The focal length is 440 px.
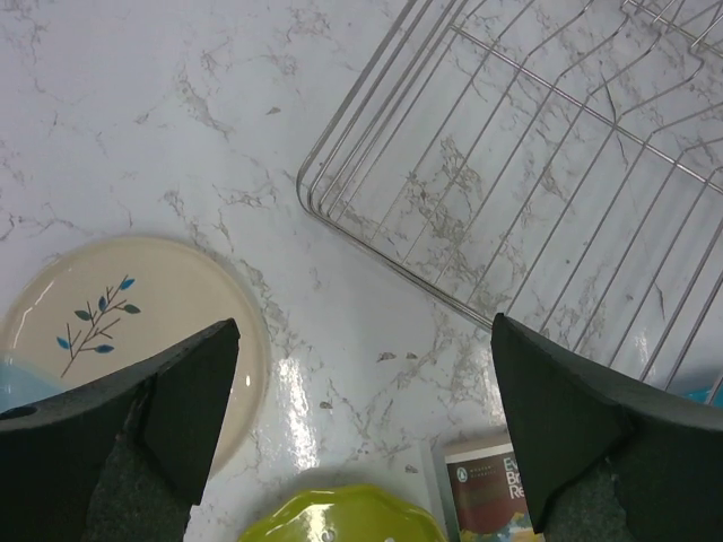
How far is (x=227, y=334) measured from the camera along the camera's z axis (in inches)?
5.44

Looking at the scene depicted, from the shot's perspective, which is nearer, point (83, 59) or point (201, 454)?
point (201, 454)

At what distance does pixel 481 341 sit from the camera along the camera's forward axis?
367mm

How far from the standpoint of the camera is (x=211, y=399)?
4.86 inches

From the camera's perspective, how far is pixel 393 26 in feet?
1.280

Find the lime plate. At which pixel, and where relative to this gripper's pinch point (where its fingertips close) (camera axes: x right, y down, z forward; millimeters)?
(339,514), offset (-20, 167, 189)

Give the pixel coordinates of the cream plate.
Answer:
(136, 305)

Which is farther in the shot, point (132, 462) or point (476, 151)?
point (476, 151)

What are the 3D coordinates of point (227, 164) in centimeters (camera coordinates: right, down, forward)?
(-11.8, -9.1, 37.2)

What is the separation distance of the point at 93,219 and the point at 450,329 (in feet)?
1.013

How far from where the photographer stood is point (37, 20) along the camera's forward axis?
377 mm

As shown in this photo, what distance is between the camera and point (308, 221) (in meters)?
0.370

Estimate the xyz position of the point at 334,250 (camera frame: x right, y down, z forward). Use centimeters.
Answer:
(-2.7, -1.9, 36.9)

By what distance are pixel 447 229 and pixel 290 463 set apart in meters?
0.229

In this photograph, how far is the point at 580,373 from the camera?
0.307 ft

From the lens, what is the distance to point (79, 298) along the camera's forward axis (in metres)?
0.352

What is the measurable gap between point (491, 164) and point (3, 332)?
16.57 inches

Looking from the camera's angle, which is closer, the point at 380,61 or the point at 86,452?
the point at 86,452

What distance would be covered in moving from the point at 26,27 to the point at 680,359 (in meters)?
0.625
